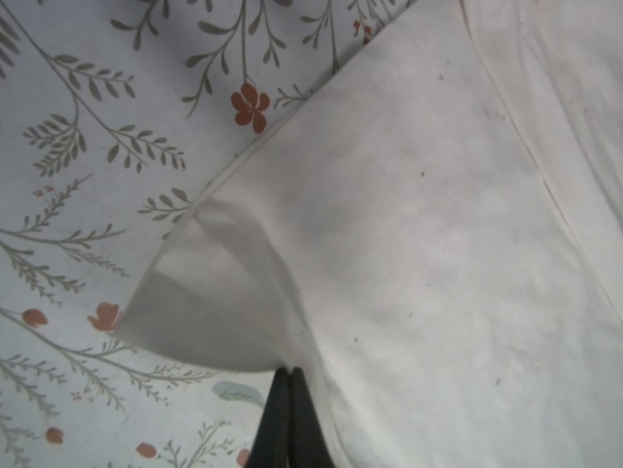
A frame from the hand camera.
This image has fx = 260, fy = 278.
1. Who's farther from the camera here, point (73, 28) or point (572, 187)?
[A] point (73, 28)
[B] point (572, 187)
[B] point (572, 187)
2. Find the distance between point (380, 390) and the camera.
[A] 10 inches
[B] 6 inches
[B] 6 inches
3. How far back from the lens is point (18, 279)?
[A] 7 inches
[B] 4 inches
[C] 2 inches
[B] 4 inches
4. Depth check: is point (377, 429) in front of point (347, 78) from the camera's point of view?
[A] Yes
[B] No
[B] No
